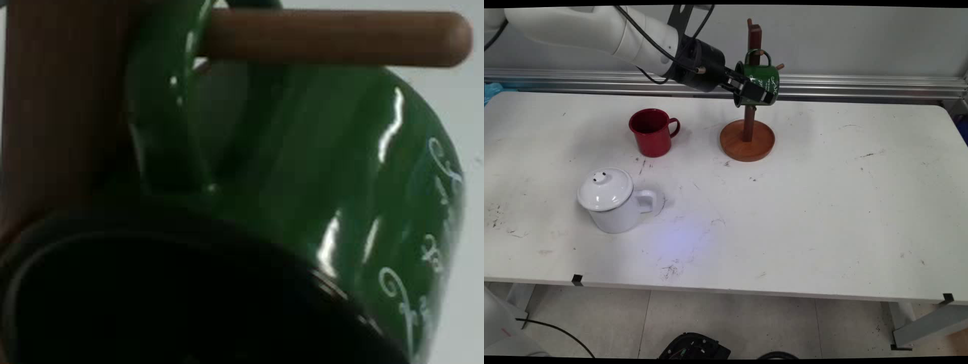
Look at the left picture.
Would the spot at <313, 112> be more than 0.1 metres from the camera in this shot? yep
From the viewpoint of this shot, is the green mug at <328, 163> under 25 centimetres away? yep
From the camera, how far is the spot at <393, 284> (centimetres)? Maybe 16.8 centimetres.
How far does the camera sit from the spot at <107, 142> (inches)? It's about 7.2 inches away.
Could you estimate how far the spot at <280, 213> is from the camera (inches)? 6.3 inches, roughly.
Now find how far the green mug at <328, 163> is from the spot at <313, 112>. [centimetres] Looks like 1.3 centimetres.
